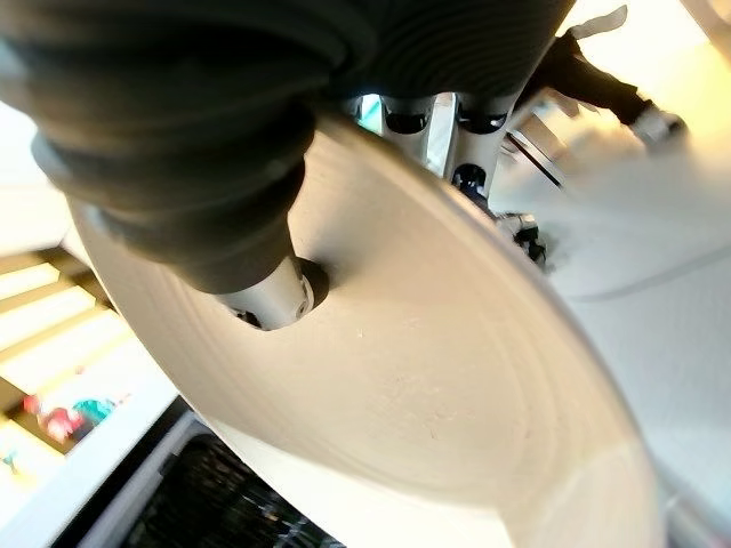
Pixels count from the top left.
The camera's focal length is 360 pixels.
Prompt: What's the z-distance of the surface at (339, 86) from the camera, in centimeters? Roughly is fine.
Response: 6 cm

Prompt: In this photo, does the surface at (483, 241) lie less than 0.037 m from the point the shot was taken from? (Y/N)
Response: N

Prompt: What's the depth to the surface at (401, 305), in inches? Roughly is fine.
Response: 4 in

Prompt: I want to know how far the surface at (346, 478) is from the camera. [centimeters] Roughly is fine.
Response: 19 cm

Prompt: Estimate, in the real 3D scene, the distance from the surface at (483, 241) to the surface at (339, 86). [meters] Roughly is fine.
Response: 0.04 m

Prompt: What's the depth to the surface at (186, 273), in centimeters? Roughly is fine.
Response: 6 cm

